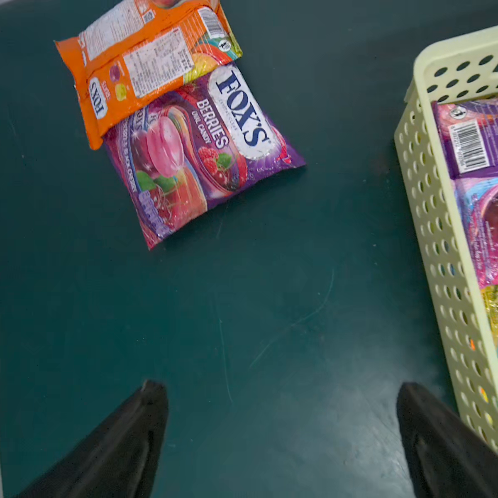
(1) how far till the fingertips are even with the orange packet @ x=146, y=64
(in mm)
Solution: 234 mm
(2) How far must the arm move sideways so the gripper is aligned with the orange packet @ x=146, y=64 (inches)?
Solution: 4.9 in to the left
